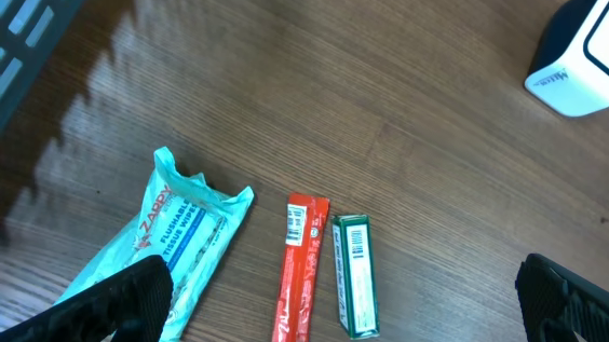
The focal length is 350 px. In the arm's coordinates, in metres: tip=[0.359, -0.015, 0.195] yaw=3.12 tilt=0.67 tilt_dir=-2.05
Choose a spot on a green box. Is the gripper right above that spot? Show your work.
Green box: at (359, 306)
Going straight down, the gripper lands at: (261, 222)
Error right in the picture ≈ 0.073 m
Error up in the picture ≈ -0.064 m
Picture right, in the arm's axes = (cos(yaw), sin(yaw)) = (cos(3.12), sin(3.12)) = (-1.000, 0.022)
Picture up, in the arm's axes = (-sin(yaw), cos(yaw)) = (-0.022, -1.000)
Move = error right · picture right + error up · picture up = 0.073 · (-1.000, 0.022) + (-0.064) · (-0.022, -1.000) = (-0.072, 0.066) m
Target = tip + move = (0.359, -0.015) + (-0.072, 0.066) = (0.287, 0.051) m
Length of the move = √((-0.072)² + 0.066²) = 0.098 m
Lined up (within 0.02 m)? 0.098 ≥ 0.02, so no
